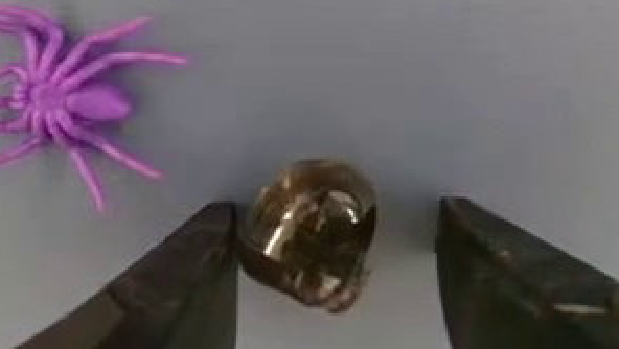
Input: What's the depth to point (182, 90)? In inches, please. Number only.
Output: 3.8
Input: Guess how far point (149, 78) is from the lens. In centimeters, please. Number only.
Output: 9.5
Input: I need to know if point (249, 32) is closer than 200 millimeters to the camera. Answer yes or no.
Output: Yes.
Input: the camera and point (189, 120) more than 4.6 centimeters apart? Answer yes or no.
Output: Yes.
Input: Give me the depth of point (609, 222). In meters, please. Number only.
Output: 0.111
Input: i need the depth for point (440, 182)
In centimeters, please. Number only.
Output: 10.6
